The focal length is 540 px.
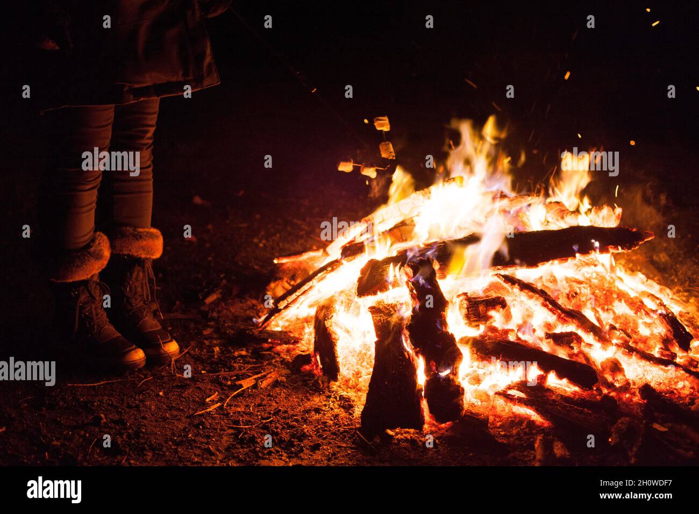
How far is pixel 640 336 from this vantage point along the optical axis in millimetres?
3164

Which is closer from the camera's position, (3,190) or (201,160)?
(3,190)

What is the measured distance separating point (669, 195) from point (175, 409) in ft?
13.8

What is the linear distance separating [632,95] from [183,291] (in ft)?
14.6

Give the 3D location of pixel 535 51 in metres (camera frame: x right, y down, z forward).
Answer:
(2.08, -2.29, 6.05)

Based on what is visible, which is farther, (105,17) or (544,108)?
(544,108)

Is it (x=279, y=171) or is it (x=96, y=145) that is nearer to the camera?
(x=96, y=145)

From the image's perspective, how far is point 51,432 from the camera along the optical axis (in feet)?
8.27

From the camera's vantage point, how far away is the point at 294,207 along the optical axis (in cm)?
608

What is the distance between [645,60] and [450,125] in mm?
2168

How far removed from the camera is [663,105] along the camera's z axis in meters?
5.04

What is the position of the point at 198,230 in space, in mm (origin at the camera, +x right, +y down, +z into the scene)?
(-1464, -257, 5242)

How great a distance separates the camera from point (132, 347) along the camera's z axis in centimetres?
306

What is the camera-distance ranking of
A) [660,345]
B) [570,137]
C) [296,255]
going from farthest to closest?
[570,137] > [296,255] > [660,345]

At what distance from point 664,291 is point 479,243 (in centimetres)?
136

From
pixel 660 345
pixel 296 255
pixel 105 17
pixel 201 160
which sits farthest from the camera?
pixel 201 160

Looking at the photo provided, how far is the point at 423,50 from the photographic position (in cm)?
712

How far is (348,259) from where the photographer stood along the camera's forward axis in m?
3.45

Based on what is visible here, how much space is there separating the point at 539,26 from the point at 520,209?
11.0ft

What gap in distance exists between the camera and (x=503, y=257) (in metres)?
3.19

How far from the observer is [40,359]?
122 inches

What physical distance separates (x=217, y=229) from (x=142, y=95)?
2679 millimetres

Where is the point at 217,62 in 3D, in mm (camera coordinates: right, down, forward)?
(-1817, -2676, 7461)
